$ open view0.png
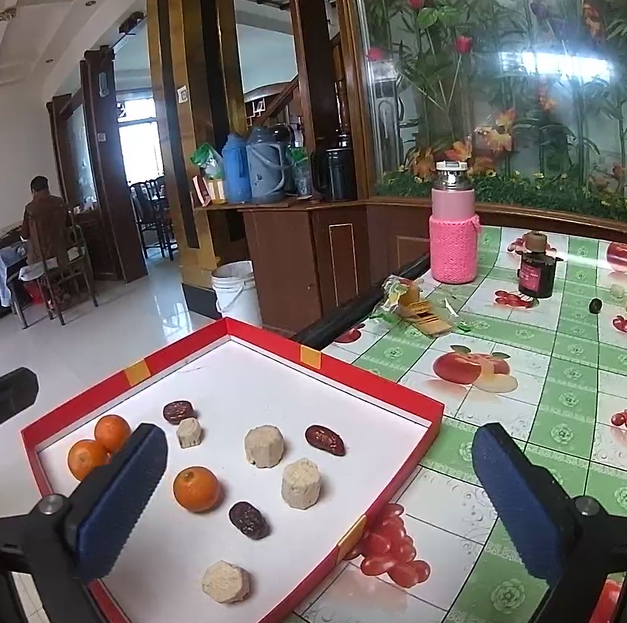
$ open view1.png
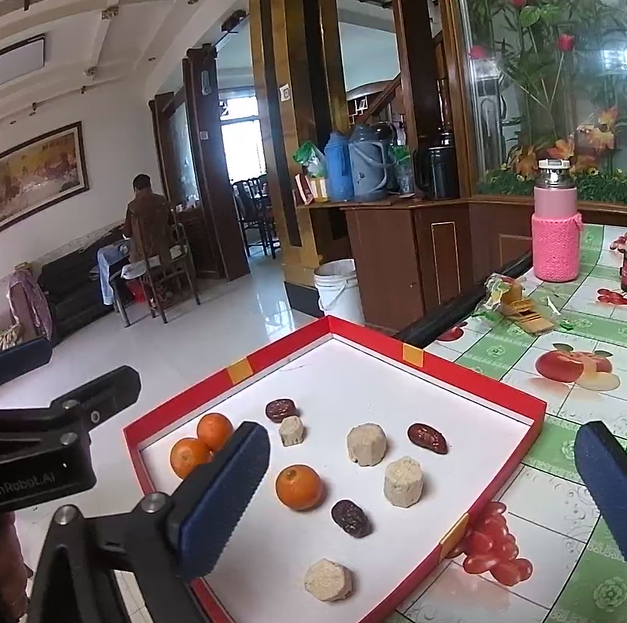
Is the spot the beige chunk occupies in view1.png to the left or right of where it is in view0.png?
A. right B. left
A. right
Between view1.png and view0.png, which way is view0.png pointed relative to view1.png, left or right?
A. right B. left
A. right
